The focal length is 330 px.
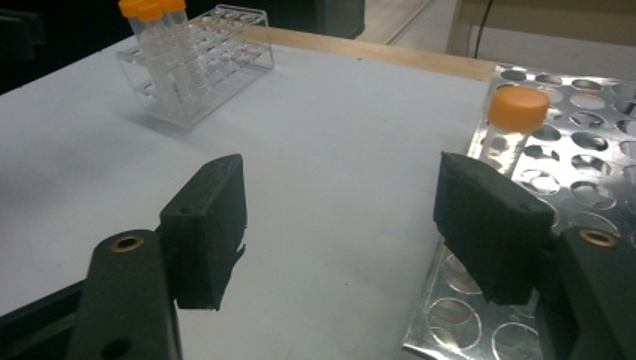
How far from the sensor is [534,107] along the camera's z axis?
0.411 feet

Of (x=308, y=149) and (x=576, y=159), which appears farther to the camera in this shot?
(x=308, y=149)

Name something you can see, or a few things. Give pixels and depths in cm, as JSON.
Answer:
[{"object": "lone tube", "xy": [507, 131], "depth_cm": 13.3}]

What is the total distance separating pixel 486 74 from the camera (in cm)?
43.3

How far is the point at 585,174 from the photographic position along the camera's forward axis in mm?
173

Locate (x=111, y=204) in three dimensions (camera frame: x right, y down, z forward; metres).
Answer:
(-0.178, 0.022, 0.281)

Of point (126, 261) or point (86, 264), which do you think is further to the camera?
point (86, 264)

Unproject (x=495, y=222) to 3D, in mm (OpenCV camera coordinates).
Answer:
(41, 10, 75)

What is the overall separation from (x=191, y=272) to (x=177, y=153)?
10.96 inches

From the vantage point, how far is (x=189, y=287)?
74 mm

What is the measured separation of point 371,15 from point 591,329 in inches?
105.95

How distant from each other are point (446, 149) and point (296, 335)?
21.1 cm

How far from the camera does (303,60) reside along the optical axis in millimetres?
450

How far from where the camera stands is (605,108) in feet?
0.70

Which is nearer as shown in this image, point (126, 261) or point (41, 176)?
point (126, 261)

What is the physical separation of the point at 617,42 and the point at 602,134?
1394 millimetres

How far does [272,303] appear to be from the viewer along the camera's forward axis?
0.21 metres

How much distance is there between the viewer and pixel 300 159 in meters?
0.31
